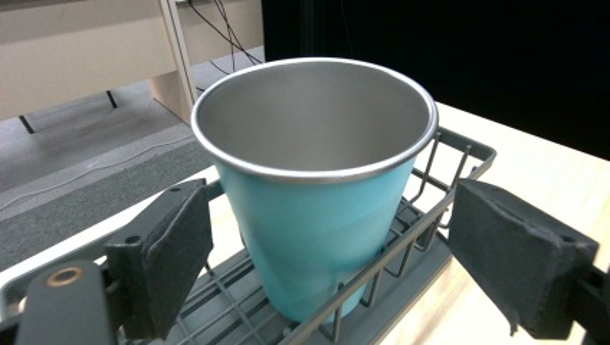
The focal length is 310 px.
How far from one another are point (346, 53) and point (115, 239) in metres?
1.232

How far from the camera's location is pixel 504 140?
1.242 feet

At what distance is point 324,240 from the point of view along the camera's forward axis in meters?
0.108

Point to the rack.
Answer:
(438, 178)

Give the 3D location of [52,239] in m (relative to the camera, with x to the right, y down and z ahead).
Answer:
(-0.896, 0.236, 1.097)

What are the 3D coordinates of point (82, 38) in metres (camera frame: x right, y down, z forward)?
(-0.826, -0.501, 1.149)

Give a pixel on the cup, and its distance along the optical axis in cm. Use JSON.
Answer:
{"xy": [317, 209], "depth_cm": 9.5}

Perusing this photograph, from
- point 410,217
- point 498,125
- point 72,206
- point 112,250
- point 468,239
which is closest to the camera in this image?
point 112,250

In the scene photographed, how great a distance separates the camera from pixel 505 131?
394 mm

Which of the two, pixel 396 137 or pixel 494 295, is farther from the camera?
pixel 396 137

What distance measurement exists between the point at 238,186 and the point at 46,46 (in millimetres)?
1406

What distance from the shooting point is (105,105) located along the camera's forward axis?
1.866 m

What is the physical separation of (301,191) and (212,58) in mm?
1647

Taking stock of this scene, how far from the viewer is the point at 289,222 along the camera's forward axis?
0.332 ft

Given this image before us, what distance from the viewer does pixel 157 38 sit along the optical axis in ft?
4.391

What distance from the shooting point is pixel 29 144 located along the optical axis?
157.0cm

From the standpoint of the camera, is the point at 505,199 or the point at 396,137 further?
the point at 396,137

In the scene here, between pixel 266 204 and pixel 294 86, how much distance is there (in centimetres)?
7.5

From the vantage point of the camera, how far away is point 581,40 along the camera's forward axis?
63.4cm
